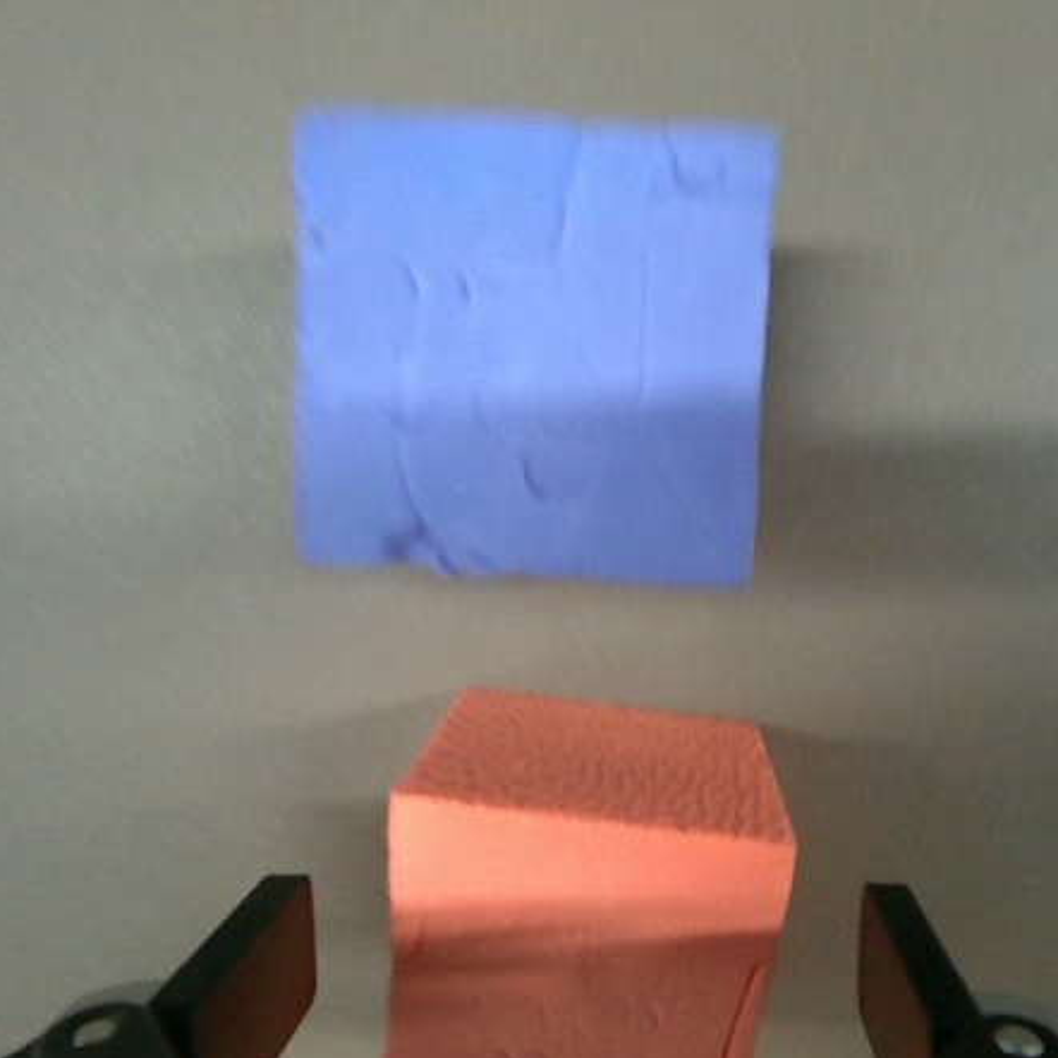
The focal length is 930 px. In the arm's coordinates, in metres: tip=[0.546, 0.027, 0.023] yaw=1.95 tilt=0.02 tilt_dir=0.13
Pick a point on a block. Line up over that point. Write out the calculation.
Block: at (594, 855)
Where the gripper would land: (588, 935)
Offset right in the picture ~ 0.004 m
Offset up in the picture ~ 0.026 m
Picture right, in the arm's axes = (cos(yaw), sin(yaw)) = (cos(1.95), sin(1.95)) = (-0.370, 0.929)
Picture up, in the arm's axes = (-sin(yaw), cos(yaw)) = (-0.929, -0.370)
Move = offset right * picture right + offset up * picture up = 0.004 * (-0.370, 0.929) + 0.026 * (-0.929, -0.370) = (-0.026, -0.006) m
New position = tip + move = (0.546, 0.027) + (-0.026, -0.006) = (0.520, 0.021) m
Distance to move = sqrt((-0.026)**2 + (-0.006)**2) = 0.027 m
Lined up before moving (within 0.02 m)? 0.027 >= 0.02, so no
